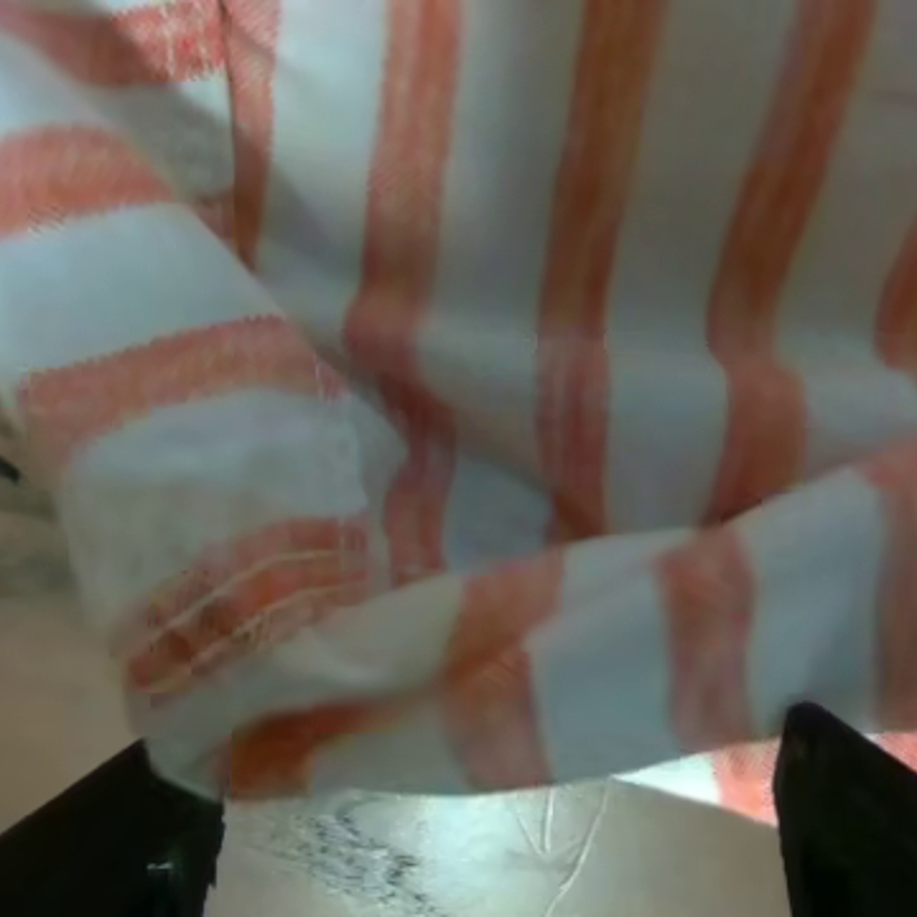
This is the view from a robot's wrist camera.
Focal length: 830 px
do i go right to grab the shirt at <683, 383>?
yep
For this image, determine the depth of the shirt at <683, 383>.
It's about 9.9 centimeters away.
